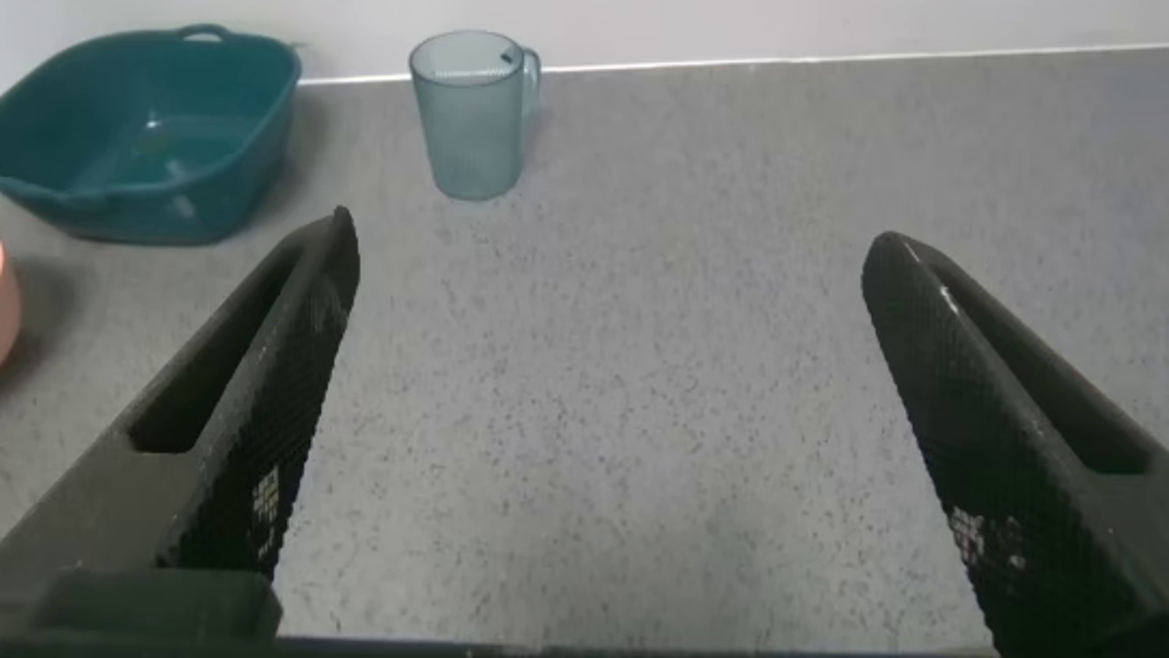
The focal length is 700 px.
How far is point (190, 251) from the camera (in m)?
0.522
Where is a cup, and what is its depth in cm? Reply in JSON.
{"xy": [469, 113], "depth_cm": 49.8}
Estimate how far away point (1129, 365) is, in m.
0.447
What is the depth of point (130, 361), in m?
0.449
